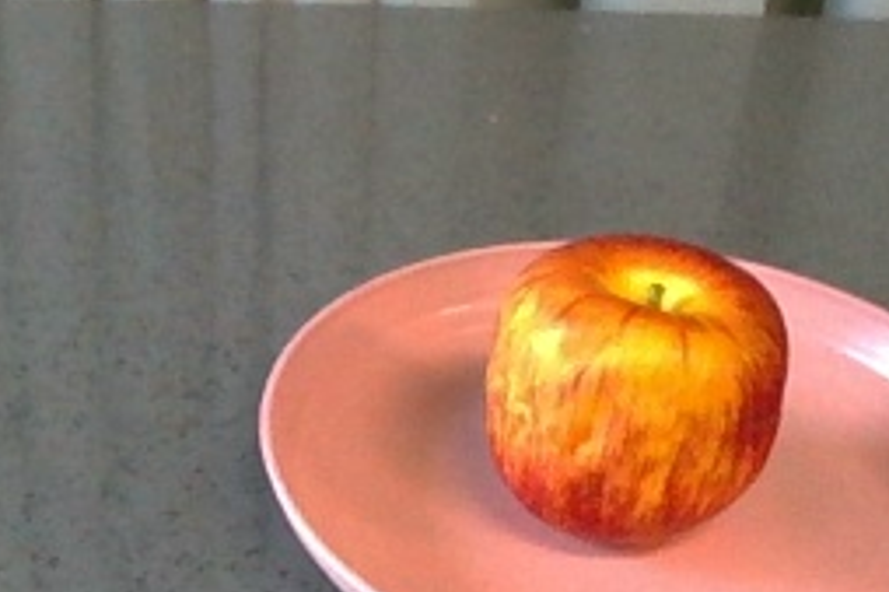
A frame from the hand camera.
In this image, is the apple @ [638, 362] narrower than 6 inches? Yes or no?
Yes
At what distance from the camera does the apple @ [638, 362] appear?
12.0 inches
